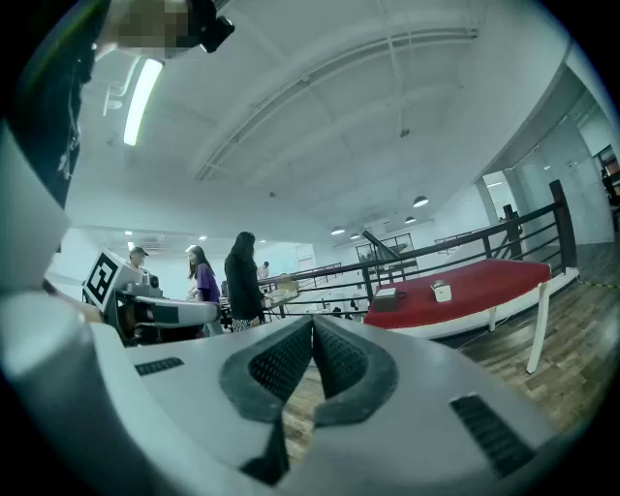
**How much more remote from the camera is the surface at [284, 278] than the container seen at [388, 298]? [m] A rough figure will do.**
Around 1.4 m deeper.

**In terms of distance to the camera, which is greater: the surface at [234, 170] or the surface at [255, 195]?**
I'd go with the surface at [255, 195].

**Checking: how far is the surface at [395, 139] from my camera right now? [m] A rough figure will do.**
Depth: 2.9 m.

**Estimate the true distance between the surface at [265, 168] and the container seen at [388, 298]. [m] A rough figure will do.**
Straight line: 3.8 m.

**how far between the surface at [395, 139] and the surface at [284, 278]
[m] A rough figure will do.**
Just about 4.1 m.

**Is it more than 1.5 m from the camera to the surface at [265, 168]?**
yep

**Between the surface at [415, 140] and the surface at [255, 195], what's the distance? [m] A rough figure will do.**
Straight line: 4.8 m.

